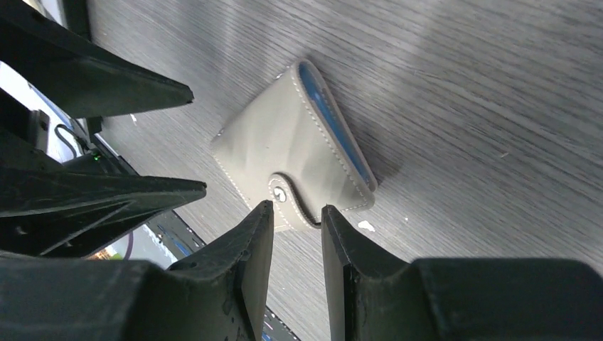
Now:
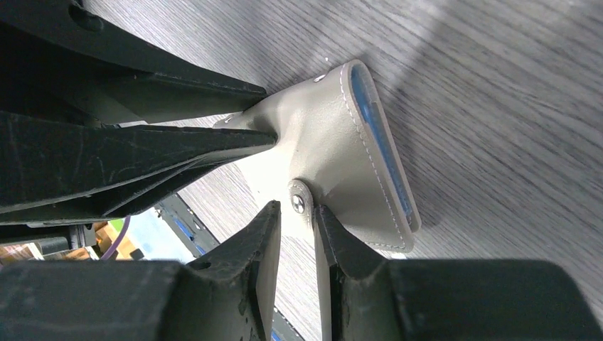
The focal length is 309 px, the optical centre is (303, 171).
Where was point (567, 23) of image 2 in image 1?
[425, 19]
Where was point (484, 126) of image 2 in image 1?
[397, 97]
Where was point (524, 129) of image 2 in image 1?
[421, 94]
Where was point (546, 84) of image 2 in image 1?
[425, 60]
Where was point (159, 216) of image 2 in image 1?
[160, 242]
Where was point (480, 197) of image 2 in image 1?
[407, 154]
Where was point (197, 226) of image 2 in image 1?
[196, 245]
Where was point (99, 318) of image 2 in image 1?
on the gripper
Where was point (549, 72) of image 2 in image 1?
[425, 52]
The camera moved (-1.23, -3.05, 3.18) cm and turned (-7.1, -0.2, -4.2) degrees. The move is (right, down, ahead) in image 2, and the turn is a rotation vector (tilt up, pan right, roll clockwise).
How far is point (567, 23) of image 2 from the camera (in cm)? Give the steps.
In image 1: (425, 19)
Lens distortion: small
Corrected for the turn = (425, 19) rotated by (7.1, 0.2, 4.2) degrees = (448, -22)
Parallax in x = 448 − 567 = -119 px
Pixels from centre = 448 − 303 = 145 px
Depth = (focal length × move right − pixels from centre × move ahead) ÷ parallax = (309 × (-1.23) − 145 × 3.18) ÷ (-119) = (-380.07 − 461.1) ÷ (-119) = -841.17 ÷ (-119) = 7.1 cm
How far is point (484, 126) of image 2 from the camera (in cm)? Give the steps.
In image 1: (397, 97)
Lens distortion: small
Corrected for the turn = (397, 97) rotated by (7.1, 0.2, 4.2) degrees = (409, 63)
Parallax in x = 409 − 484 = -75 px
Pixels from centre = 409 − 303 = 106 px
Depth = (focal length × move right − pixels from centre × move ahead) ÷ parallax = (309 × (-1.23) − 106 × 3.18) ÷ (-75) = (-380.07 − 337.08) ÷ (-75) = -717.15 ÷ (-75) = 9.6 cm
